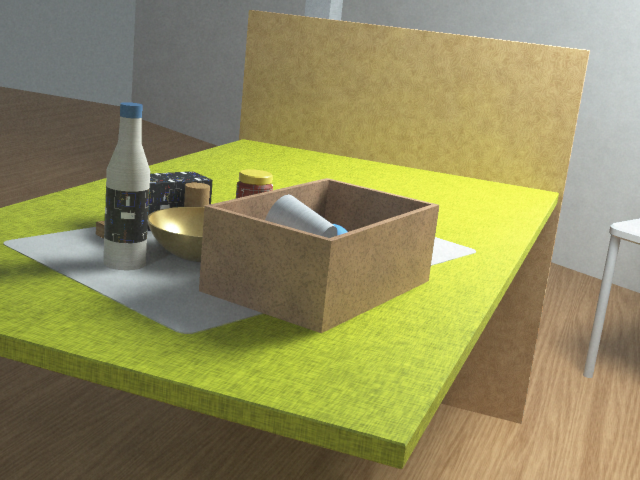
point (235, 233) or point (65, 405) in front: point (235, 233)
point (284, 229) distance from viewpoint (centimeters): 111
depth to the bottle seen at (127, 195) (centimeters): 123
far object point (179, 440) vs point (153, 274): point (179, 440)
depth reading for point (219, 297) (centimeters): 119
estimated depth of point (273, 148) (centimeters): 228
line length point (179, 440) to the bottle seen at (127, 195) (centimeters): 95
